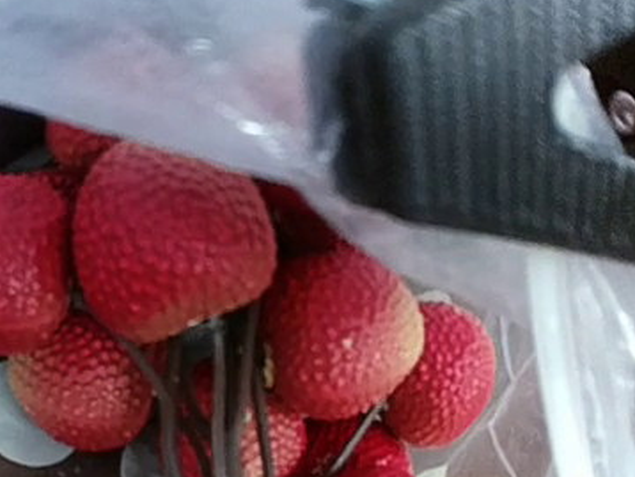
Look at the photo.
Operator: Give me the depth of point (x=298, y=254). Measure in m. Format: JSON
Robot: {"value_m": 0.13}
Operator: How far away does point (x=86, y=162) sit from the point where this was shot (m)? Format: JSON
Robot: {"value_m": 0.12}
Operator: From where this photo was taken, how far away is point (x=247, y=277) (m)? Format: JSON
Robot: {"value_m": 0.10}
Operator: Give me the direct distance from point (x=415, y=20) to point (x=9, y=165). Measure in m. Format: JSON
Robot: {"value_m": 0.13}
Operator: distance from point (x=298, y=254) to point (x=247, y=277) (m)? Format: JSON
Robot: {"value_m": 0.03}
